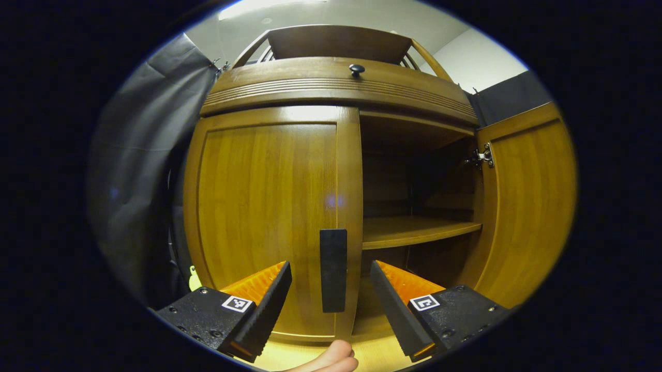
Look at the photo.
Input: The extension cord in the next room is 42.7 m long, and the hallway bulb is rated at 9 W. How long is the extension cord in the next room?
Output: 42.7 m
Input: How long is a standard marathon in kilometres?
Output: About 42.2 km
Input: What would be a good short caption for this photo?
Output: Gripper facing a wooden cabinet
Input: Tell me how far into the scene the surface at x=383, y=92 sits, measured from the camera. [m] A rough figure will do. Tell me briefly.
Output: The distance from the camera to the surface at x=383, y=92 is 0.22 metres.
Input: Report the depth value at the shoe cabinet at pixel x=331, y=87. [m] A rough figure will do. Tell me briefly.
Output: In camera coordinates, the shoe cabinet at pixel x=331, y=87 has a depth of 0.22 metres.
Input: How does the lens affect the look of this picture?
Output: Fisheye distortion with black edges
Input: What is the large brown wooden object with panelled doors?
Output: It is a wooden cabinet.
